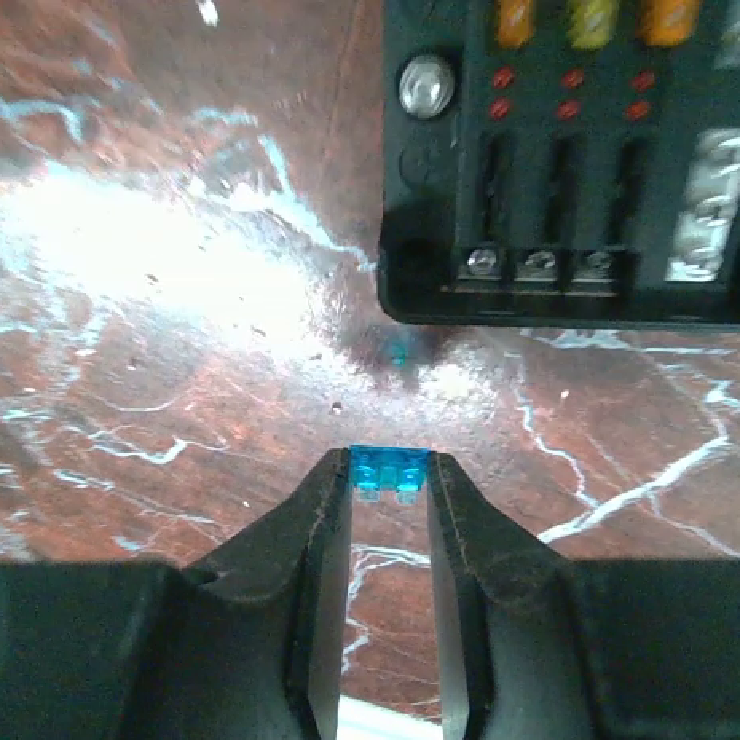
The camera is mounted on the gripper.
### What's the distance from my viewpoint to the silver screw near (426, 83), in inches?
4.5 inches.

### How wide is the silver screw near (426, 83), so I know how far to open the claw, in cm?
1.0 centimetres.

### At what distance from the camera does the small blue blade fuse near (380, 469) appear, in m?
0.140 metres.

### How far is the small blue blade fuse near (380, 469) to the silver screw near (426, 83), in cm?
7.9 centimetres.

